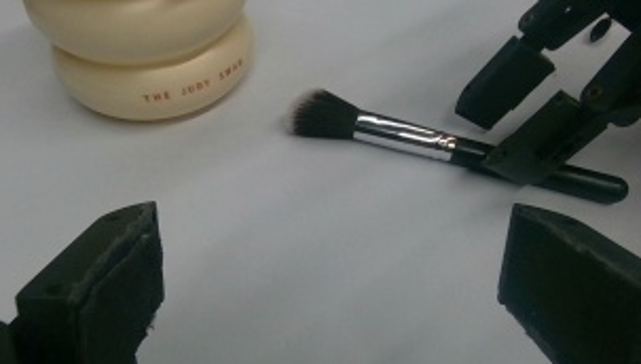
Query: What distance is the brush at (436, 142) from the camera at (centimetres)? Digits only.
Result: 21.8
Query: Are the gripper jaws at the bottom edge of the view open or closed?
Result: The gripper is open.
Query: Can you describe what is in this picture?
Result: A makeup brush with a black handle and silver collar lies on a white surface near a cream rounded object, with dark gripper jaws at the bottom and another dark robotic gripper at the upper right.
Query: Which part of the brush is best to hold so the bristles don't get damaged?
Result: The handle.
